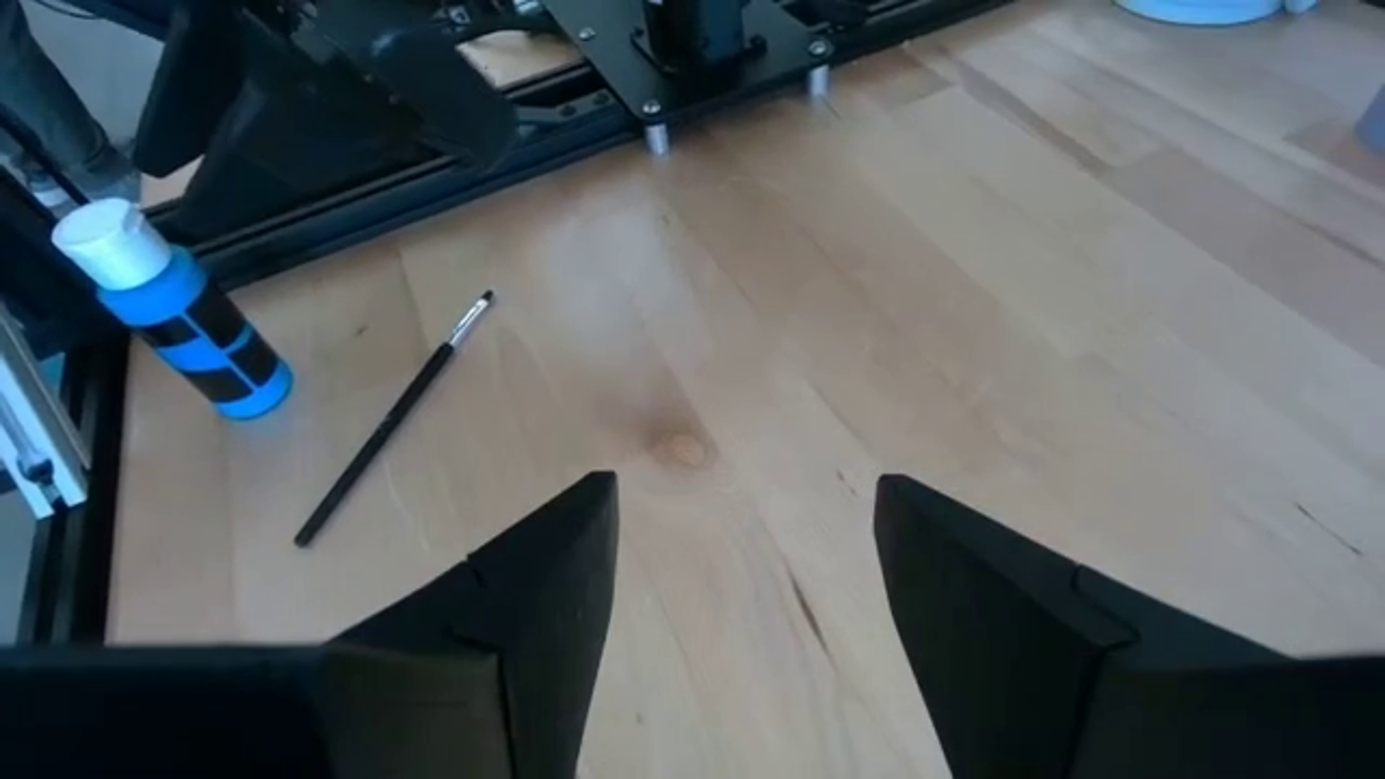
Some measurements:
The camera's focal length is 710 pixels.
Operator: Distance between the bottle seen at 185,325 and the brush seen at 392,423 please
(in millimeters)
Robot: 84
